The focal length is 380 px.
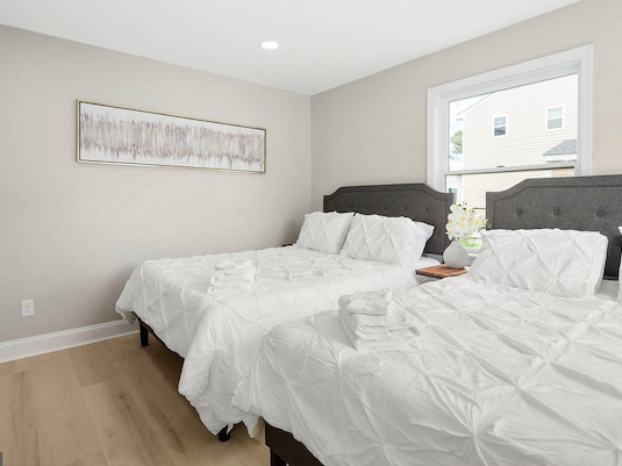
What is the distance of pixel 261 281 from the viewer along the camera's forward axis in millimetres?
2293

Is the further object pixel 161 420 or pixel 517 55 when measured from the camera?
pixel 517 55

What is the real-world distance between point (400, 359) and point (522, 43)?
265 centimetres

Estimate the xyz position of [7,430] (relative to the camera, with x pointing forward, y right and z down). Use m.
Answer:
(1.87, -1.56, 1.02)

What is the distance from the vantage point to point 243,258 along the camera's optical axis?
3.07m

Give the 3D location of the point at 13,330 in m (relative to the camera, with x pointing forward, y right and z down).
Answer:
(2.74, -2.24, 0.73)

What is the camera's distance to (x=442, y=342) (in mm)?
1321

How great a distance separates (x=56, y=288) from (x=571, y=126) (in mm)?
3980

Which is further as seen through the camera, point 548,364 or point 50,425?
point 50,425

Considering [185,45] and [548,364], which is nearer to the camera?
[548,364]

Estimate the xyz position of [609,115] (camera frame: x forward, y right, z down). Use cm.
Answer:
(239, 182, -72)

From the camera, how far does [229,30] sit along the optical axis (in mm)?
2774

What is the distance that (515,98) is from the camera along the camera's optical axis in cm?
292

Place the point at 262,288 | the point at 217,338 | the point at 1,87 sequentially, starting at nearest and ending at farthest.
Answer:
1. the point at 217,338
2. the point at 262,288
3. the point at 1,87

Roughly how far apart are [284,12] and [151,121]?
1532mm

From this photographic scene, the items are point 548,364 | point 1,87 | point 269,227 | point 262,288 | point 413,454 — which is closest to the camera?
point 413,454

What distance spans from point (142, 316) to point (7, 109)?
71.2 inches

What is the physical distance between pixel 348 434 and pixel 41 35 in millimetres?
3408

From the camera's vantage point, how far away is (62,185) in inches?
113

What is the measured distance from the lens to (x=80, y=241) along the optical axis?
2979mm

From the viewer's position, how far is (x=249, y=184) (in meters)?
4.01

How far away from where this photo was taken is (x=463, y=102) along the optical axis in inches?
128

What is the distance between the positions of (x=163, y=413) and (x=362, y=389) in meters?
1.48
